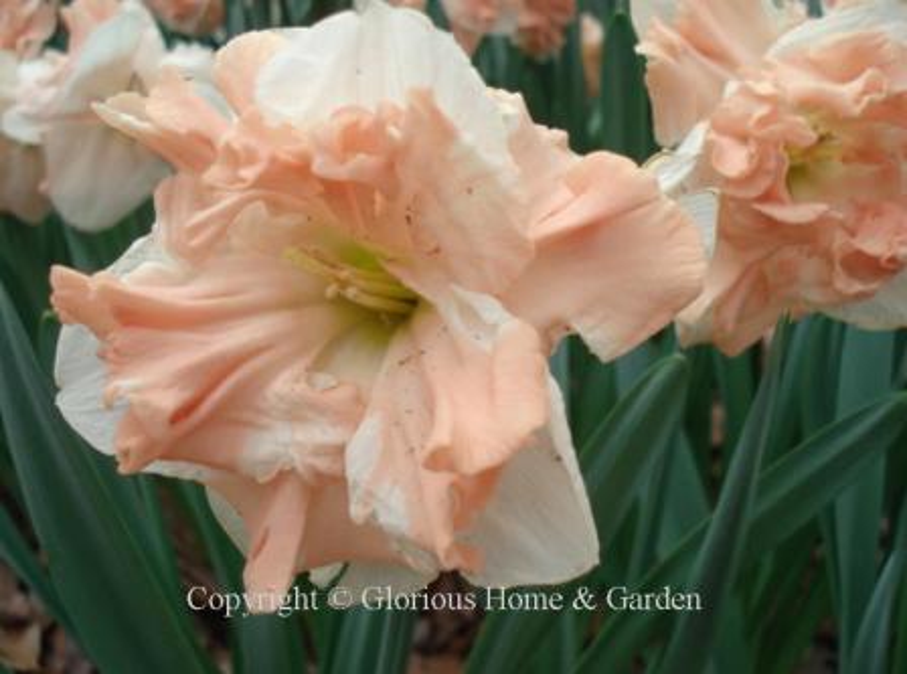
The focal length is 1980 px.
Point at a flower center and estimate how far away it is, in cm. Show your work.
Location: (355, 282)
Edges: (284, 251), (414, 308)
Size in the image = sqrt((414 - 284)**2 + (308 - 251)**2) = 142 px
True size ~ 2.3 cm
Distance from the camera = focal length * true size / size in the image = 1980 * 2.3 / 142 = 32.1 cm
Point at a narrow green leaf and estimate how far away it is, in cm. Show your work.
Location: (865, 490)
Edges: (845, 660), (869, 332)
Size in the image = sqrt((869 - 845)**2 + (660 - 332)**2) = 329 px
True size ~ 8.0 cm
Distance from the camera = focal length * true size / size in the image = 1980 * 8.0 / 329 = 48.1 cm
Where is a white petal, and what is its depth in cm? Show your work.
Location: (92, 369)
Edges: (77, 432), (136, 239)
Size in the image = sqrt((136 - 77)**2 + (432 - 239)**2) = 202 px
True size ~ 3.5 cm
Distance from the camera = focal length * true size / size in the image = 1980 * 3.5 / 202 = 34.3 cm
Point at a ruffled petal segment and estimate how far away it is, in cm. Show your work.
Location: (446, 426)
Edges: (399, 543), (495, 302)
Size in the image = sqrt((495 - 399)**2 + (543 - 302)**2) = 259 px
True size ~ 3.9 cm
Distance from the camera = focal length * true size / size in the image = 1980 * 3.9 / 259 = 29.8 cm
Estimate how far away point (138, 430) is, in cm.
31.4
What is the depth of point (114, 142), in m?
0.53
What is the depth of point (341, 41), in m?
0.32
